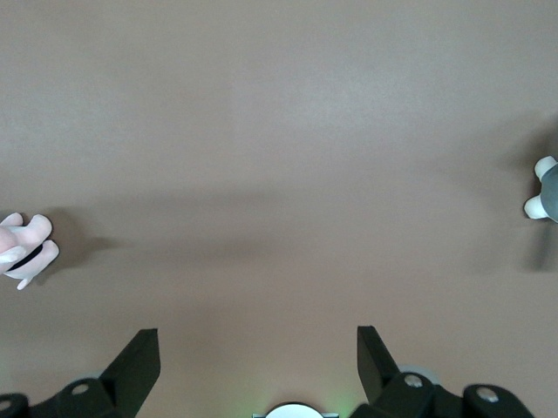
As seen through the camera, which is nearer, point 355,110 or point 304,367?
point 355,110

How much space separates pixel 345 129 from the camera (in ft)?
1.946

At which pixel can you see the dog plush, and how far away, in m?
(24, 248), 0.560 m

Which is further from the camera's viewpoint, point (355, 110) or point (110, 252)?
point (110, 252)

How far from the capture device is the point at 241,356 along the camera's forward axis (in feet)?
2.269

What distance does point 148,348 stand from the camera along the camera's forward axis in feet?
0.453

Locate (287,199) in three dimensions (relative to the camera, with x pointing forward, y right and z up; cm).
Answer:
(62.2, 1.1, 1.9)

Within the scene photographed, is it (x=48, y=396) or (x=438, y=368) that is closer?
(x=438, y=368)

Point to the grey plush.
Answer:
(547,190)

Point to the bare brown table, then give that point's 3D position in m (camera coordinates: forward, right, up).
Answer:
(279,131), at (0.598, -0.003, 0.141)

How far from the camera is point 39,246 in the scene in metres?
0.626

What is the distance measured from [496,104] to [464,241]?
24.7cm

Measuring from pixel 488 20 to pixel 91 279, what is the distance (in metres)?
0.860

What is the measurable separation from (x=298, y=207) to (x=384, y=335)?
0.311 metres

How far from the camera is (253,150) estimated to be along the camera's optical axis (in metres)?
0.607

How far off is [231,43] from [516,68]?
0.483 metres

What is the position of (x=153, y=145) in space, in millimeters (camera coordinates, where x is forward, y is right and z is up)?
(612, -231, 118)

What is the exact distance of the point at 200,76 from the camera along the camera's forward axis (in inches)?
23.01

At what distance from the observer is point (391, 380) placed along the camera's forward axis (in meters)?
0.110

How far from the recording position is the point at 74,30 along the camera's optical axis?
577mm
